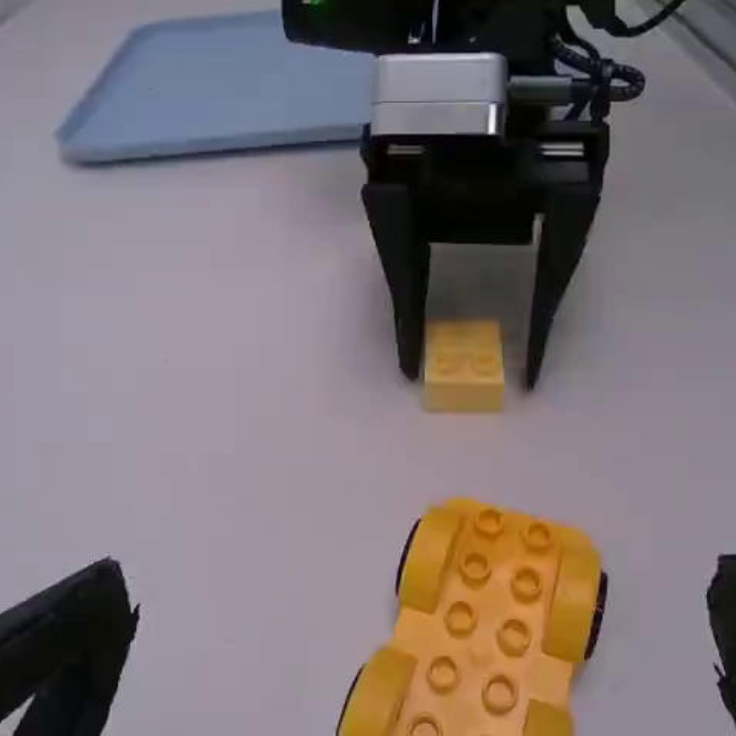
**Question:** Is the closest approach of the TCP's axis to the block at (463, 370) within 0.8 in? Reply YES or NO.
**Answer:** NO

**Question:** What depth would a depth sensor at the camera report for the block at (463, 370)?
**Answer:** Looking through the camera, the block at (463, 370) is about 10 in away.

